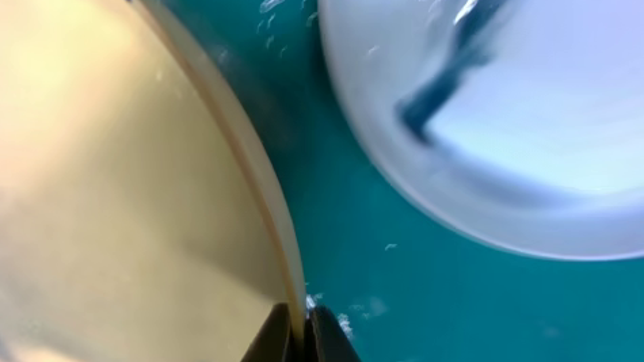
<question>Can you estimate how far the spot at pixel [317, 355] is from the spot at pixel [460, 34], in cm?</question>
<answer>Approximately 12.9 cm.</answer>
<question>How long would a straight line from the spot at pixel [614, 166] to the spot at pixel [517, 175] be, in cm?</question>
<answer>Approximately 3.6 cm.</answer>
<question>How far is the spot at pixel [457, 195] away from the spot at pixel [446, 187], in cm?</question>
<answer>Approximately 0.5 cm.</answer>
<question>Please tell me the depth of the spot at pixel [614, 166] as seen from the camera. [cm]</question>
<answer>Approximately 17.2 cm.</answer>
